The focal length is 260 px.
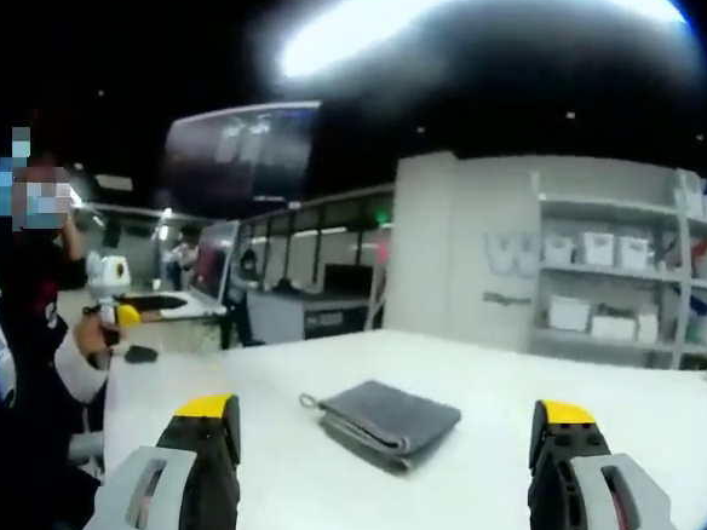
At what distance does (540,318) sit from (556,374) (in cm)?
170.8

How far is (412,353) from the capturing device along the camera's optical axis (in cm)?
84.3

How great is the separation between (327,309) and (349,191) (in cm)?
250.8

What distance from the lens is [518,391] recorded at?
485mm

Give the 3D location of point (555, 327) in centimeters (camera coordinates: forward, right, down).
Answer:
(167.2, 172.8, 51.1)

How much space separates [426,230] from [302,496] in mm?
2829

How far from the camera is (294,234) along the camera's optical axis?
205.36 inches

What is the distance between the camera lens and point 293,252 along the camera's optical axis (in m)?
5.165

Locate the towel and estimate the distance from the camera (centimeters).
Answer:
(386, 419), 32.2 centimeters

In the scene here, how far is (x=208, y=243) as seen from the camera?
769mm

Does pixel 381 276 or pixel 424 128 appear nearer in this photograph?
pixel 424 128

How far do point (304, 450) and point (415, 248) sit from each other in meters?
2.717

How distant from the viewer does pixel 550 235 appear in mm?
2039

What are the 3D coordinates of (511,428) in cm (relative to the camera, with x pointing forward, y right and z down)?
(32.6, 27.8, 29.1)

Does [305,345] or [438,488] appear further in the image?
[305,345]

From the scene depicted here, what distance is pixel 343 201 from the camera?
4.517 metres

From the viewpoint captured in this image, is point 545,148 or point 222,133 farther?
point 545,148

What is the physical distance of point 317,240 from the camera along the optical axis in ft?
15.739
